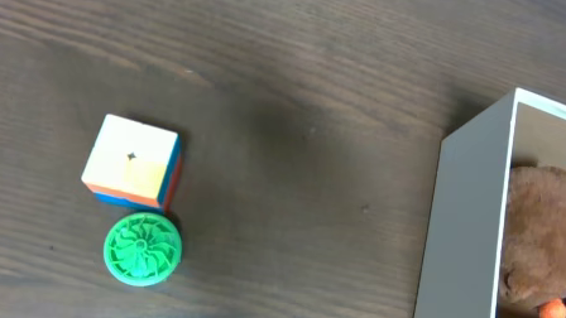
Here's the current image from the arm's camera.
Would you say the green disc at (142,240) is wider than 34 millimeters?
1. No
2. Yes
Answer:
2
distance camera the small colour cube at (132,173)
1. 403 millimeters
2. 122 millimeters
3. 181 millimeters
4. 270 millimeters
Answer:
4
